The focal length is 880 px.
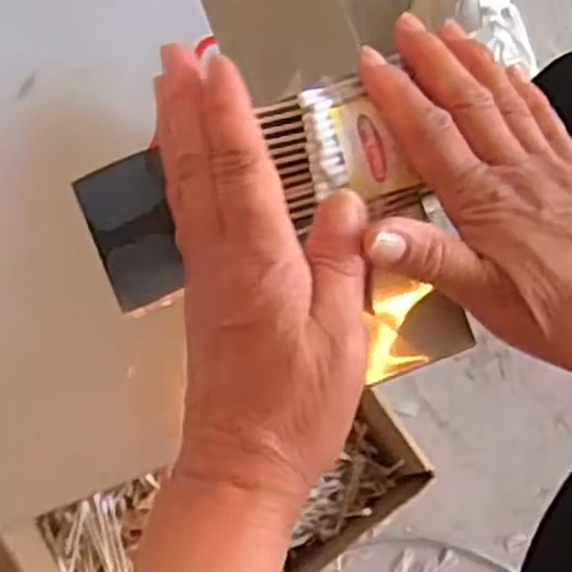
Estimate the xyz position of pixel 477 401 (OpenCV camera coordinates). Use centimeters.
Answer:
(17.3, 10.4, 79.6)

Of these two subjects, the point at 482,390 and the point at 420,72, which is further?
the point at 482,390

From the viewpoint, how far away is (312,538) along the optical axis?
774mm

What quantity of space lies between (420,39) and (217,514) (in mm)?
203

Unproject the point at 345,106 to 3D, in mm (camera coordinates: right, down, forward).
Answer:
(24, -73, 353)

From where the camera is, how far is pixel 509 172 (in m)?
0.329

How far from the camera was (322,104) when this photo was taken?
0.352m

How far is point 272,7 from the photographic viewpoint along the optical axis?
370 mm

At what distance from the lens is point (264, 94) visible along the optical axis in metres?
0.367

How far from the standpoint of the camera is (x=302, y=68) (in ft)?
1.203

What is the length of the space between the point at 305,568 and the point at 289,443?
513 millimetres

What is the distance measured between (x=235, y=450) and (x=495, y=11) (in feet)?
1.796

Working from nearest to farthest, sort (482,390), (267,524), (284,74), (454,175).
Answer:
1. (267,524)
2. (454,175)
3. (284,74)
4. (482,390)

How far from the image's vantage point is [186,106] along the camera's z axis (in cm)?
32.2

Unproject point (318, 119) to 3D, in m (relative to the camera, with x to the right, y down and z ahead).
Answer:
(0.013, -0.067, 0.350)

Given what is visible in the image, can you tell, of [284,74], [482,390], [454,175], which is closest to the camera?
[454,175]

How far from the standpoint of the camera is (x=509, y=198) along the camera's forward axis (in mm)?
321

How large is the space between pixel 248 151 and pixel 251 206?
2.1cm

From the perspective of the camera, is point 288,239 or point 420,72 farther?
point 420,72

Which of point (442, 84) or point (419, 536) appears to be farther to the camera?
point (419, 536)

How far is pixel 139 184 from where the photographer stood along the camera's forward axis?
0.369 metres

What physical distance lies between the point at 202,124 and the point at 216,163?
0.051ft

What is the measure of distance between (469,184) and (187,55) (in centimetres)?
11.6
